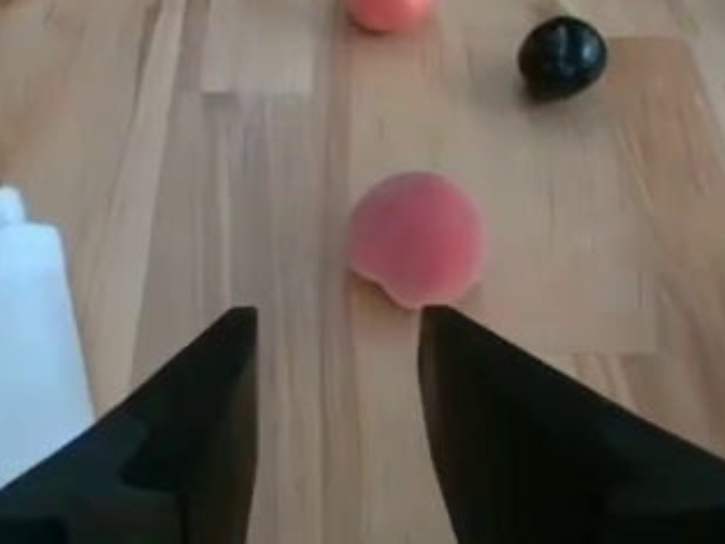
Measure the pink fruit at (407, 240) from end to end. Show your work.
Actual span ≈ 3.2 cm
Endpoints: (347, 240), (484, 240)
Span in the image = 484 - 347 = 137 px
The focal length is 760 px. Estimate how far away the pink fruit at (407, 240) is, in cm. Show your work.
Distance = focal length * actual span / span in the image = 760 * 3.2 / 137 = 17.8 cm
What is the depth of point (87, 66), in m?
0.241
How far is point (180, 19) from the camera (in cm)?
25.6
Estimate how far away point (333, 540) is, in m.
0.154
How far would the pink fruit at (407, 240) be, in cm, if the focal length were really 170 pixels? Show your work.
Distance = focal length * actual span / span in the image = 170 * 3.2 / 137 = 4.0 cm
